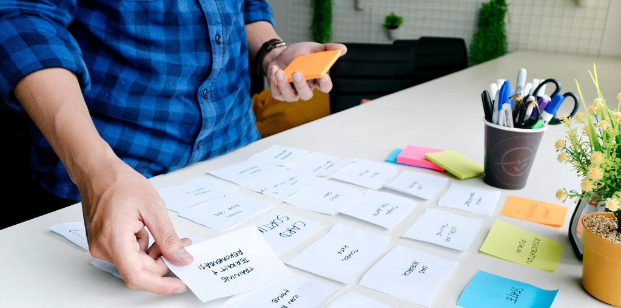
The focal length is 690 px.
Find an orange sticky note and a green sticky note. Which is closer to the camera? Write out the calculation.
Orange sticky note: at (535, 211), depth ≈ 84.9 cm
Green sticky note: at (521, 246), depth ≈ 77.0 cm
Depths: 77.0 < 84.9
Answer: green sticky note
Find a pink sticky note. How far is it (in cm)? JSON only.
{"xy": [418, 157], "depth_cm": 100.7}
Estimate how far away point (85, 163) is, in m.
0.704
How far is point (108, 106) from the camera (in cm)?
95.1
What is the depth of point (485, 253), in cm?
75.5
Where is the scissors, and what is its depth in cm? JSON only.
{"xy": [553, 93], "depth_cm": 88.2}
